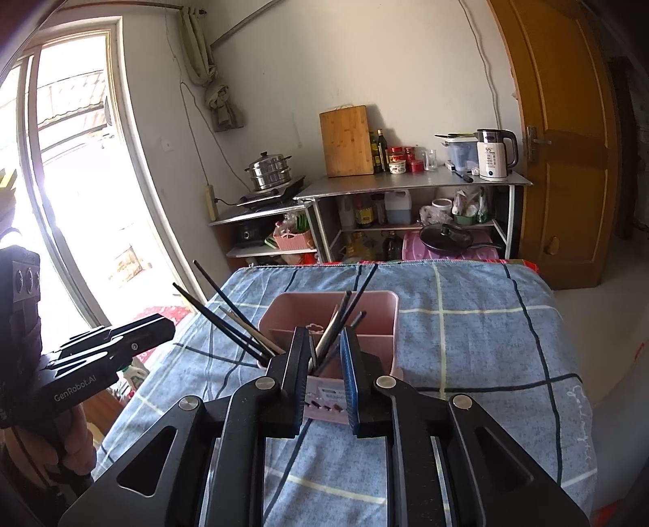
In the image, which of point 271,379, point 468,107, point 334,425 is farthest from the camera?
point 468,107

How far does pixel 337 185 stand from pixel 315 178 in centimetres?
37.6

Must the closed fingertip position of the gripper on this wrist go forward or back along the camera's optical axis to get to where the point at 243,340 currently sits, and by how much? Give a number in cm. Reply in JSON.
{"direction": "forward", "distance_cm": 12.0}

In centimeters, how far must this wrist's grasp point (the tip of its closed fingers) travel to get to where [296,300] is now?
17.9

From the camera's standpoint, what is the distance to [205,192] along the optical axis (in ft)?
4.69

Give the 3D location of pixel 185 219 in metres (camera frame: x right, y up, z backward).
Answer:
(-0.833, 0.321, -1.331)

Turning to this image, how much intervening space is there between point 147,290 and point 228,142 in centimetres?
223.6

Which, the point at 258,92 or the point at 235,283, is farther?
the point at 258,92

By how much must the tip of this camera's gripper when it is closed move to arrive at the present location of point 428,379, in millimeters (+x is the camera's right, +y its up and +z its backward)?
(141, -108, -165)

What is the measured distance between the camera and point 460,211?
4.188ft

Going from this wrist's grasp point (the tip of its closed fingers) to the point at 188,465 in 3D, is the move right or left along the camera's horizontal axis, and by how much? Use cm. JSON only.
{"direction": "left", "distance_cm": 3.7}

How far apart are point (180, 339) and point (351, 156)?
1358 millimetres

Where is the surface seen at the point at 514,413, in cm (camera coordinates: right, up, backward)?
(23.4, -17.3, -20.0)

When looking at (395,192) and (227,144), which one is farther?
(227,144)

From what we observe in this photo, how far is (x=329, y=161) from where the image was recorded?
1482mm

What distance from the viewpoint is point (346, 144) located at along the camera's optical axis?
4.540 feet

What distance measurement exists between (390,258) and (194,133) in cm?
155.7

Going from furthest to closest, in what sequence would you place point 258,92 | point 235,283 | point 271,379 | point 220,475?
point 258,92
point 235,283
point 271,379
point 220,475

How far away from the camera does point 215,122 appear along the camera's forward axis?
1.43 meters

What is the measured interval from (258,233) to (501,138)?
149.0 centimetres

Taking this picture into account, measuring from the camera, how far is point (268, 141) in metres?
1.57

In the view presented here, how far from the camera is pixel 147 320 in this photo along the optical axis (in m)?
0.16

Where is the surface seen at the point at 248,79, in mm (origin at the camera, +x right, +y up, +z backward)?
(-524, 1366, -1322)

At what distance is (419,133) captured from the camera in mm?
1250

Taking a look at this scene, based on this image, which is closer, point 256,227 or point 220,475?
point 220,475

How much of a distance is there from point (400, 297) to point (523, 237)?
1.14 meters

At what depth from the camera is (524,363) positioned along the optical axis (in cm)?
24.9
